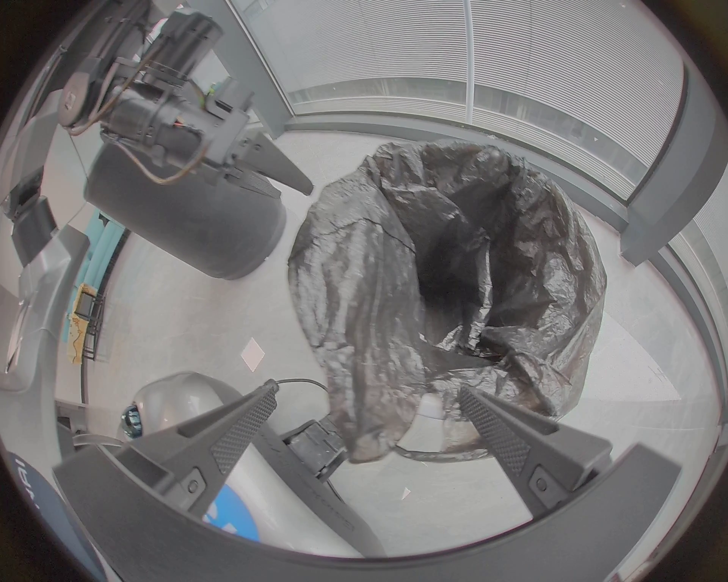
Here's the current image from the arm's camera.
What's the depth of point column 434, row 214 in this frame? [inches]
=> Looks like 6.9 in.
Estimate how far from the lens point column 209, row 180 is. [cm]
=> Point column 209, row 180 sits about 11.9 cm away.
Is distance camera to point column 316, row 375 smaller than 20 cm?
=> No.
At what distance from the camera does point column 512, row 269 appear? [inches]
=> It's about 7.0 in away.
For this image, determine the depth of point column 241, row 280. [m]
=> 0.495 m or so.
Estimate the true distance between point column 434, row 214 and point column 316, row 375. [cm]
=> Straight line: 32.8 cm.
